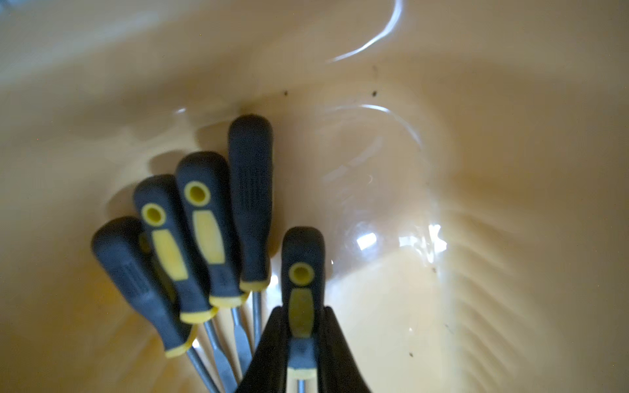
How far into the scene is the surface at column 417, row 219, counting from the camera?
About 97 mm.
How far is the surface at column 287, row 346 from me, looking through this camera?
About 82 mm.
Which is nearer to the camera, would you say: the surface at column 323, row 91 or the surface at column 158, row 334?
The surface at column 323, row 91.
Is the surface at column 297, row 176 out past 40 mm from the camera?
Yes.
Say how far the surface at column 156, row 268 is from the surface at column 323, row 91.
About 92 mm.
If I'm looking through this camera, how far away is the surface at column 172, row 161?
About 87 mm.
